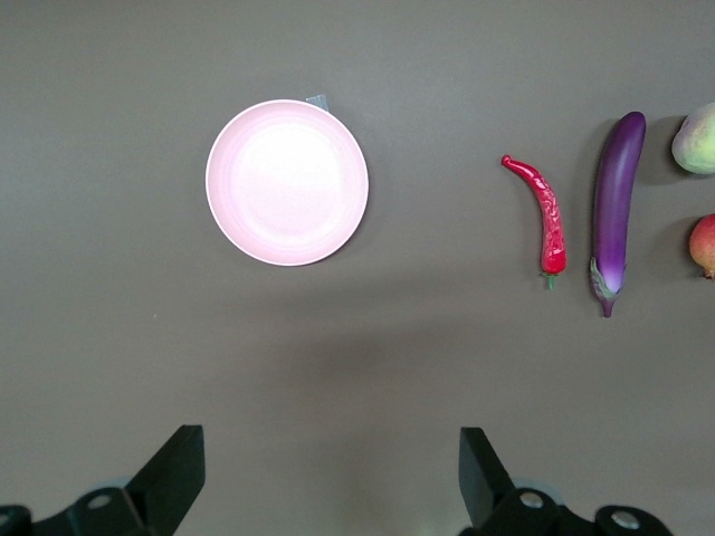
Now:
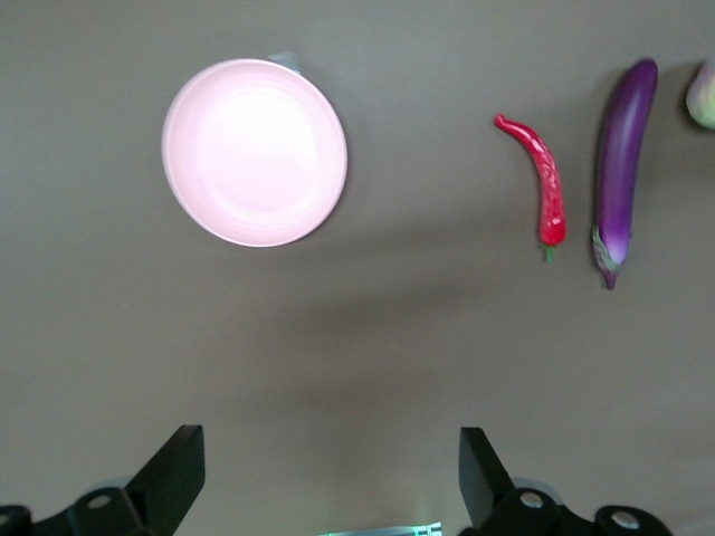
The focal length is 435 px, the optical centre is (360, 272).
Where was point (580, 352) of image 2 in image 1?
[579, 377]
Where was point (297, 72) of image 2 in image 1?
[328, 111]
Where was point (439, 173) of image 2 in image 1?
[451, 205]
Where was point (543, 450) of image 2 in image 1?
[544, 473]
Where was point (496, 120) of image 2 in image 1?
[503, 159]
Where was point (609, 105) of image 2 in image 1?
[604, 150]
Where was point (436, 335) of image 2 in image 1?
[444, 355]
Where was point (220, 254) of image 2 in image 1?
[247, 271]
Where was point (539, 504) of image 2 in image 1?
on the gripper
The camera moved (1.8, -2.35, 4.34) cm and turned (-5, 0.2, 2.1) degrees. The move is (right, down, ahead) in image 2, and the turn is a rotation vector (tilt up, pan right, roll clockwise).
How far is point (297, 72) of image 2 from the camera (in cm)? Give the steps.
Same point in image 1: (328, 111)
Lens distortion: small
Without the rotation = (328, 111) rotated by (5, -0.2, -2.1) degrees = (318, 68)
Disparity in x = 318 - 297 = 21 px
Pixels from centre = 318 - 360 = -42 px
Depth = (focal length · move right - pixels from centre · move ahead) / disparity = (435 · 1.8 - (-42) · 4.34) / 21 = (783 - (-182.28)) / 21 = 965.28 / 21 = 46.0 cm
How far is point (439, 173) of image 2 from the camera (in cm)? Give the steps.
Same point in image 1: (451, 205)
Lens distortion: small
Without the rotation = (451, 205) rotated by (5, -0.2, -2.1) degrees = (448, 162)
Disparity in y = 162 - 173 = -11 px
Pixels from centre = 162 - 272 = -110 px
Depth = (focal length · move down - pixels from centre · move ahead) / disparity = (435 · (-2.35) - (-110) · 4.34) / (-11) = (-1022.25 - (-477.4)) / (-11) = -544.85 / (-11) = 49.5 cm
